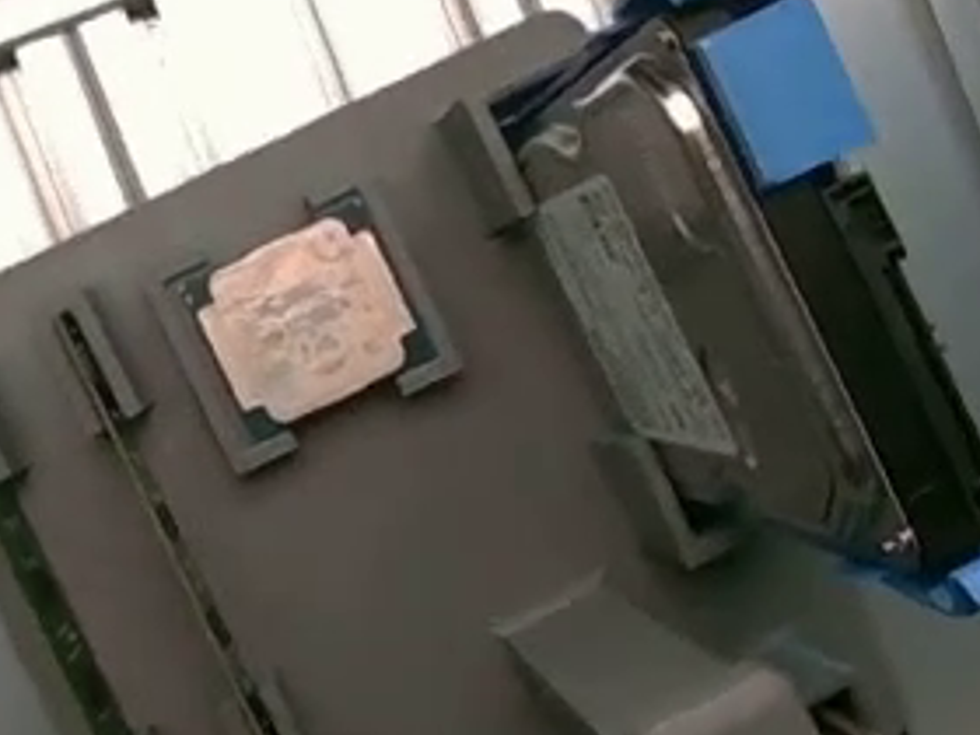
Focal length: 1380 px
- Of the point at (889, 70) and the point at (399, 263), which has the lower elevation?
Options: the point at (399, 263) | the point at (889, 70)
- the point at (889, 70)
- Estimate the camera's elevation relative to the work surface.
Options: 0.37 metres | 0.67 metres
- 0.37 metres
